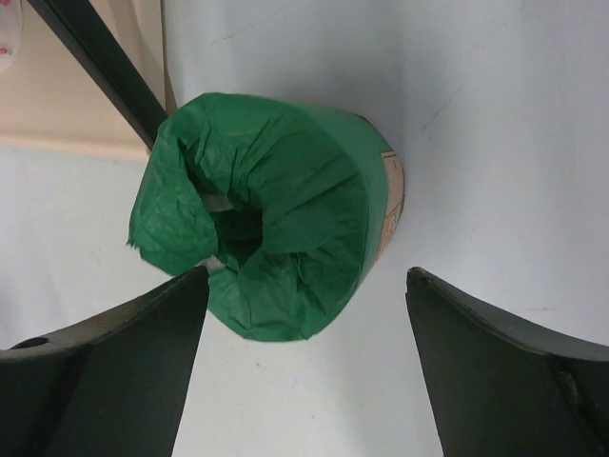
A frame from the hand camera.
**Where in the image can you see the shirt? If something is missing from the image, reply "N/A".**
N/A

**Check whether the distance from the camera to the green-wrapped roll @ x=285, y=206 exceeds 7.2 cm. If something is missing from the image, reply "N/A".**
yes

